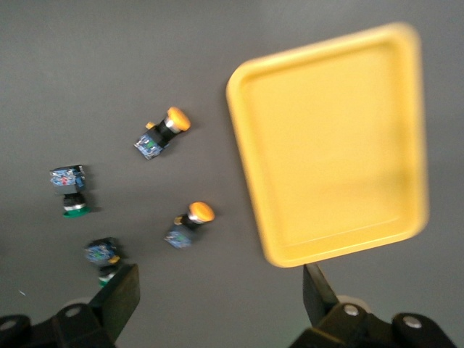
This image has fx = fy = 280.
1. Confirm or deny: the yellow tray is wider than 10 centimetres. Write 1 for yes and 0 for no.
1
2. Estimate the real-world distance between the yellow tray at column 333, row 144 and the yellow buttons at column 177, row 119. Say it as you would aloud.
Twenty-five centimetres
